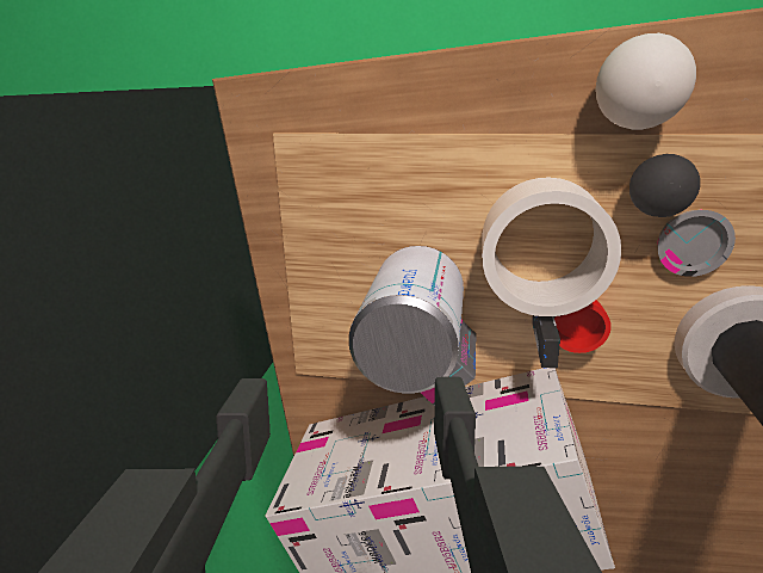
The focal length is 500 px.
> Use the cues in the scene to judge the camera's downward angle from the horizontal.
Approx. 65°.
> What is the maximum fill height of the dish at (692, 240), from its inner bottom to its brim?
Approx. 0.6 centimetres.
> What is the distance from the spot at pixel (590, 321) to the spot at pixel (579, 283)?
Approx. 5.2 centimetres.
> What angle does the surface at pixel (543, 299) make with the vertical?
Approx. 0°.
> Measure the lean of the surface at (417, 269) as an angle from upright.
Approx. 0°.
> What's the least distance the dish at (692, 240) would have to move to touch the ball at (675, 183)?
Approx. 1.2 centimetres.
